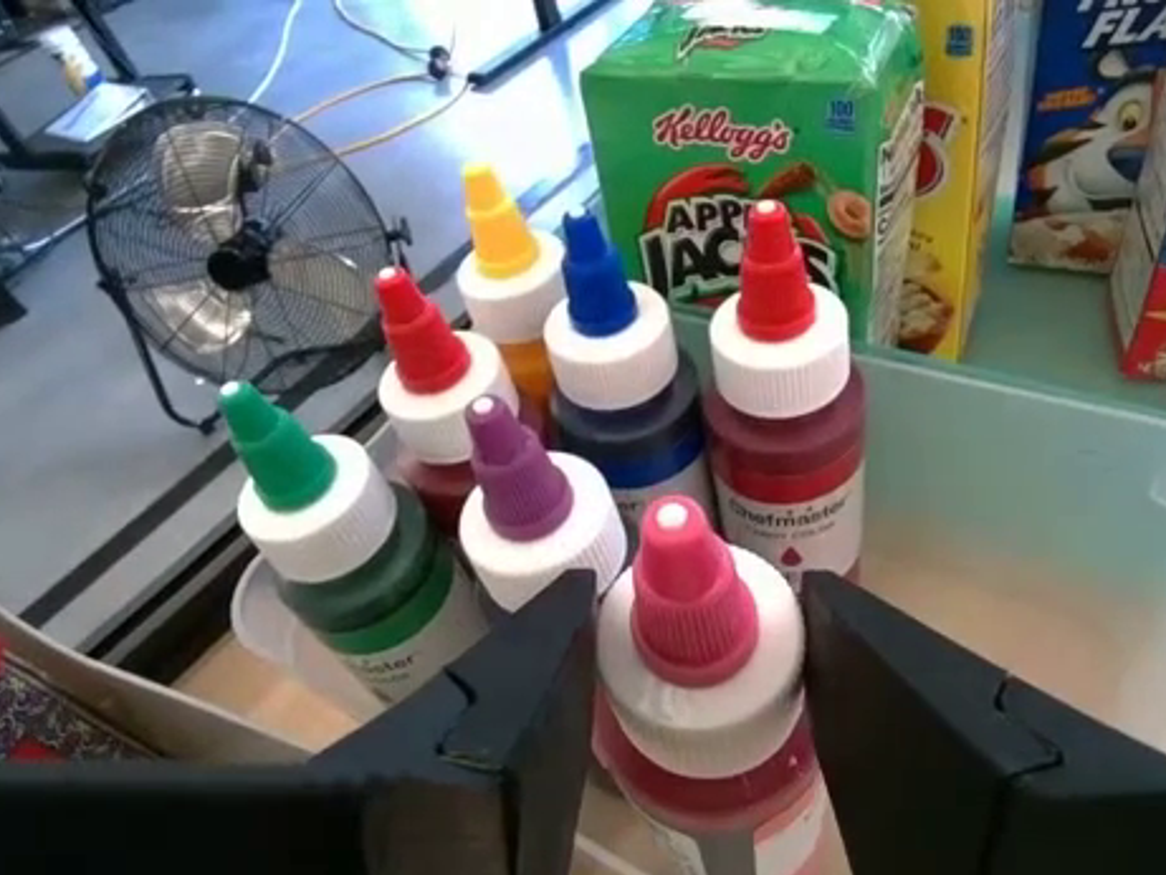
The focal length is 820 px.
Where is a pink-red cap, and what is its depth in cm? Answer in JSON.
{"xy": [694, 620], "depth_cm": 9.0}
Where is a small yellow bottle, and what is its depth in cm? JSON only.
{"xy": [507, 279], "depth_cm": 18.8}
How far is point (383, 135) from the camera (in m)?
2.466
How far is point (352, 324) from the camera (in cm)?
153.7
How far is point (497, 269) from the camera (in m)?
0.187
